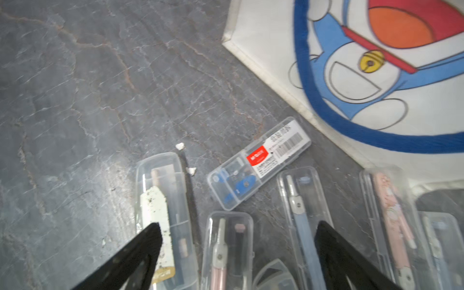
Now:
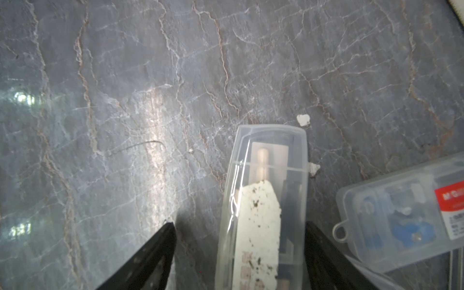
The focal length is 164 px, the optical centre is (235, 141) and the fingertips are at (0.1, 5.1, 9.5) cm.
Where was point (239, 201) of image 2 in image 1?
[140, 202]
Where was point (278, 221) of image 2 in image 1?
[165, 205]
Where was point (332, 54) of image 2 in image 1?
[188, 106]
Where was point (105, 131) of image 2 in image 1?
[50, 198]
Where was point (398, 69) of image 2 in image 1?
[226, 102]
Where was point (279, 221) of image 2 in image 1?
[165, 204]
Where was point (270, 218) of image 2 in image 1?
[160, 204]
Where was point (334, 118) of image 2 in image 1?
[197, 139]
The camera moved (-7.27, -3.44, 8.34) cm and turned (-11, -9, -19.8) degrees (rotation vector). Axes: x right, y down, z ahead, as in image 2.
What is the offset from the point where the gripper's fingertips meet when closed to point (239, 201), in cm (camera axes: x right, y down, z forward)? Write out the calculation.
Match in image 1: (140, 202)
Lens distortion: small
With the camera's turn undone = (140, 202) rotated by (11, 9, 19.8) degrees = (166, 138)
Disparity in x = 166 − 239 = -73 px
Pixels from centre = 166 − 235 = -69 px
Depth = (focal length × move right − pixels from centre × move ahead) / disparity = (164 × (-7.27) − (-69) × 8.34) / (-73) = (-1192.28 − (-575.46)) / (-73) = -616.82 / (-73) = 8.4 cm
Right of the camera ≈ 0.2 cm
Down from the camera ≈ 2.9 cm
From the fingertips = (right, down, depth) − fingertips = (0.2, 2.9, 8.4) − (0.1, 5.1, 9.5) = (0.1, -2.2, -1.1) cm
Between the fingers? no
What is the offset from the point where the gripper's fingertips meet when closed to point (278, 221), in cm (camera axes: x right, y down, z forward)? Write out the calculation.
Match in image 1: (165, 205)
Lens distortion: small
With the camera's turn undone = (165, 205) rotated by (11, 9, 19.8) degrees = (185, 149)
Disparity in x = 185 − 278 = -93 px
Pixels from centre = 185 − 235 = -50 px
Depth = (focal length × move right − pixels from centre × move ahead) / disparity = (164 × (-7.27) − (-50) × 8.34) / (-93) = (-1192.28 − (-417)) / (-93) = -775.28 / (-93) = 8.3 cm
Right of the camera ≈ 2.2 cm
Down from the camera ≈ 3.8 cm
From the fingertips = (right, down, depth) − fingertips = (2.2, 3.8, 8.3) − (0.1, 5.1, 9.5) = (2.1, -1.3, -1.2) cm
Between the fingers? maybe
